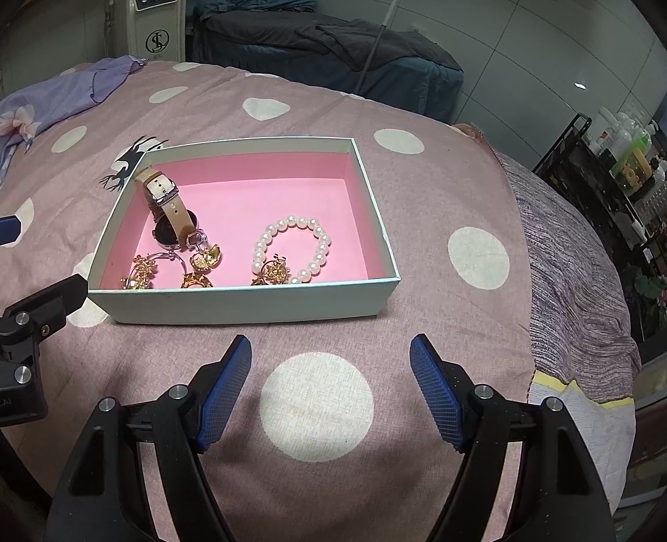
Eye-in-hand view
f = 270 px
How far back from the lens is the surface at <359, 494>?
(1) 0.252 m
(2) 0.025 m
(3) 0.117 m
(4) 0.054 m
3
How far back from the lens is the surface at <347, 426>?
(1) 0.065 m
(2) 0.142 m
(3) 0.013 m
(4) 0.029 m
2
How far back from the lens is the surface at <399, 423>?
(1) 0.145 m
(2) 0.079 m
1
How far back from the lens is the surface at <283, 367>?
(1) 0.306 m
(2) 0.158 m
2
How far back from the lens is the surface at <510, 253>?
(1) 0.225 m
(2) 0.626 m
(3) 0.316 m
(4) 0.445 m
1
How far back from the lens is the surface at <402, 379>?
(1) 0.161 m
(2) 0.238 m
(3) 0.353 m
1
